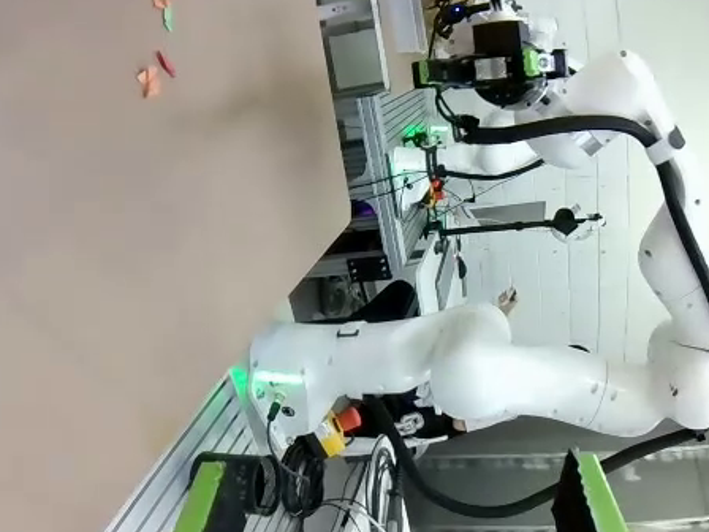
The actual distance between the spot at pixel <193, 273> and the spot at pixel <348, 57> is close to 187 centimetres.
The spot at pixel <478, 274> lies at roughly 375 centimetres from the camera.
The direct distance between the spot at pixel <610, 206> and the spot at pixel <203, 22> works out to 323 centimetres.
